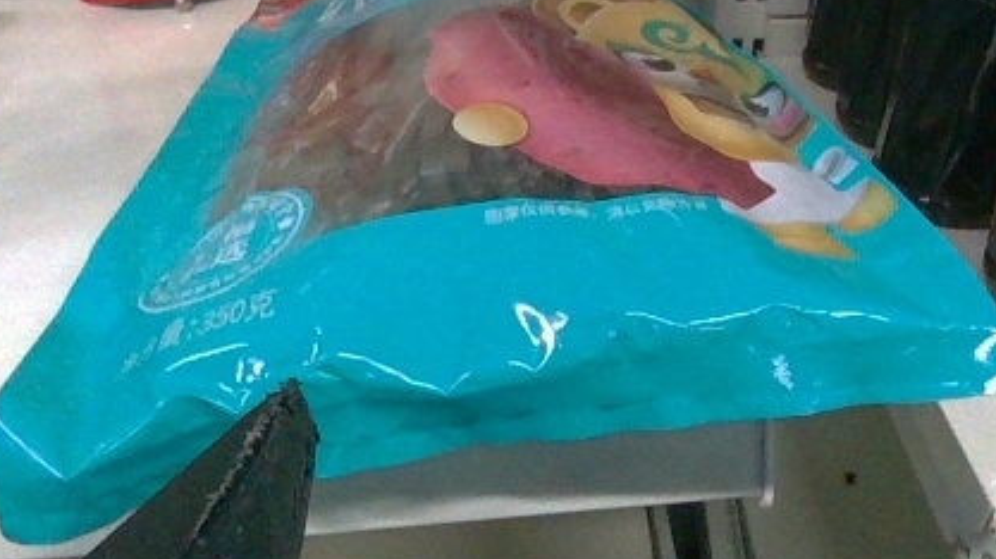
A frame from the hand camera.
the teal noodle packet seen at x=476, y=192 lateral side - left
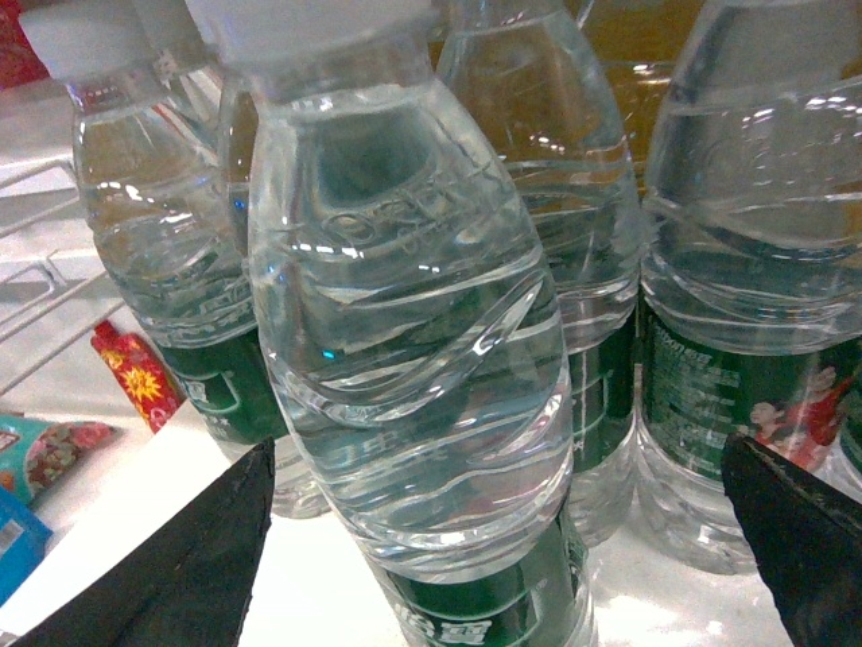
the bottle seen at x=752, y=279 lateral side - right
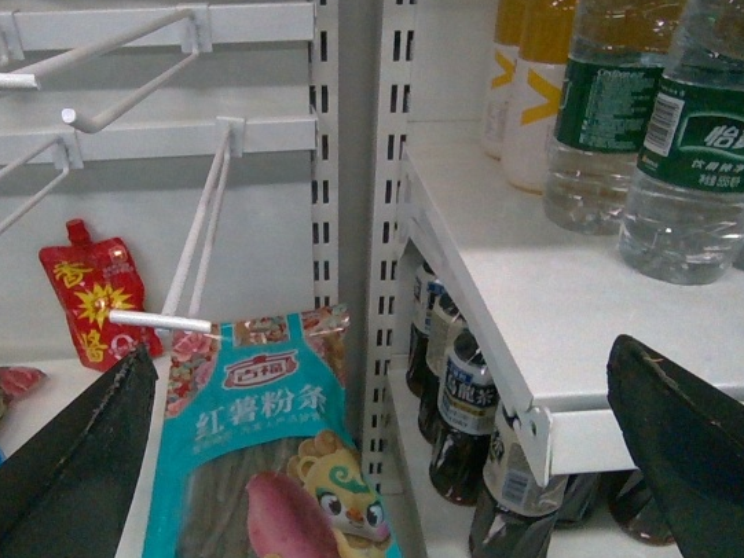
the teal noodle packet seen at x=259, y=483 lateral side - left
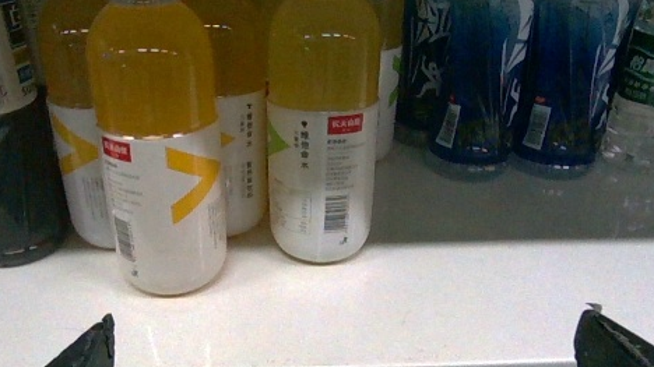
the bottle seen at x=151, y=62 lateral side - left
